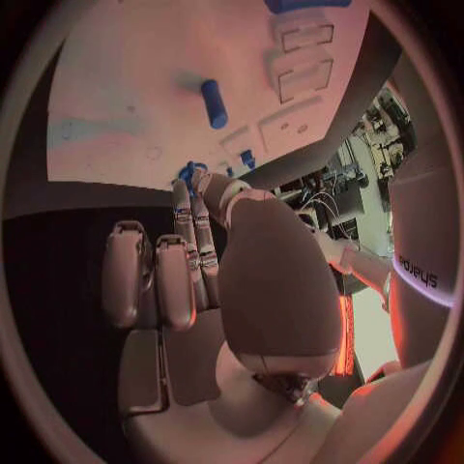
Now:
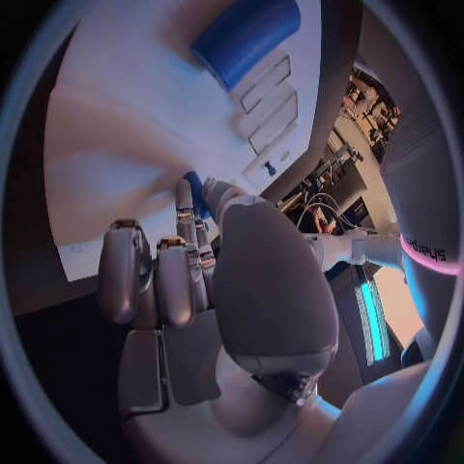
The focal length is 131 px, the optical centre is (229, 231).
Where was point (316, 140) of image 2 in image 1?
[332, 136]
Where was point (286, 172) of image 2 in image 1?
[299, 151]
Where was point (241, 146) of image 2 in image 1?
[265, 91]
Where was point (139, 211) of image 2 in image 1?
[145, 109]
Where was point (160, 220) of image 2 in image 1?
[163, 135]
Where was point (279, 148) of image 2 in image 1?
[300, 115]
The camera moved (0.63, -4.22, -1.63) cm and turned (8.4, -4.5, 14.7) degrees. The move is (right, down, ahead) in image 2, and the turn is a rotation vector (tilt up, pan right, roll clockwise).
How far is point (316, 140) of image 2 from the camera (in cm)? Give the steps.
Same point in image 1: (332, 136)
Lens distortion: too large to triangulate
Estimated depth ≈ 28.4 cm
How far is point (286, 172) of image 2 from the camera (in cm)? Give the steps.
Same point in image 1: (299, 151)
Lens distortion: too large to triangulate
Estimated depth ≈ 35.2 cm
